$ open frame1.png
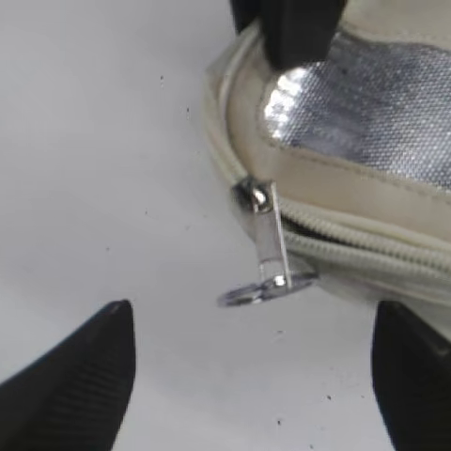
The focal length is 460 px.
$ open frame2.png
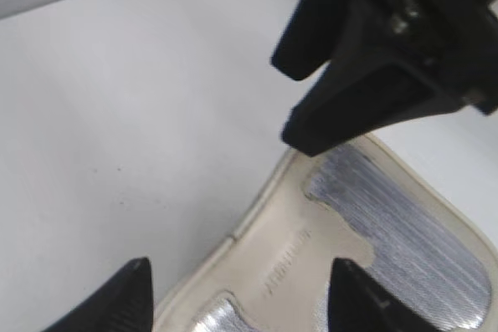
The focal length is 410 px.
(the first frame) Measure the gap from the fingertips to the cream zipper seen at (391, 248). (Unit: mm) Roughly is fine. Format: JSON {"answer_mm": 43}
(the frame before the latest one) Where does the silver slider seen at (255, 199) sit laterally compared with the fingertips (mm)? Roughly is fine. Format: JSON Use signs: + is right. {"right_mm": 1}
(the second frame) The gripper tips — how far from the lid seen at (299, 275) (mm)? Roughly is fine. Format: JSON {"answer_mm": 89}
